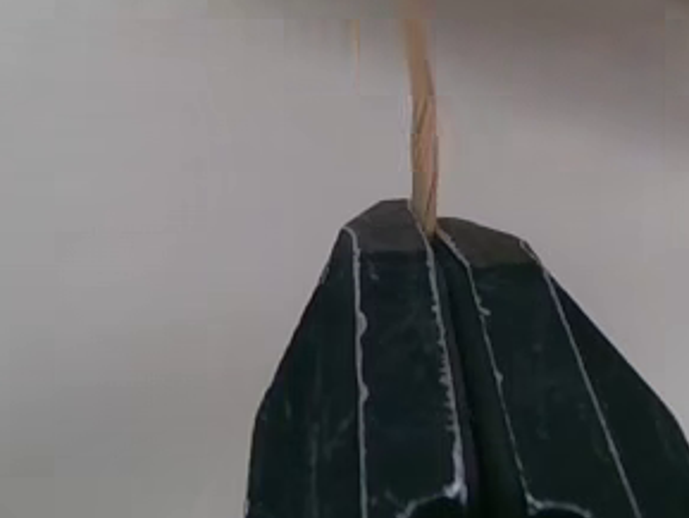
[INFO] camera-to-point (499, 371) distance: 2.7in
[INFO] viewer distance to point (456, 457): 2.5in
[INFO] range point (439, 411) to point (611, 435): 0.5in
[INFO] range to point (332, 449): 2.5in
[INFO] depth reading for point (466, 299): 2.9in
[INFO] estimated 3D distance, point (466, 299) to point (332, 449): 0.7in
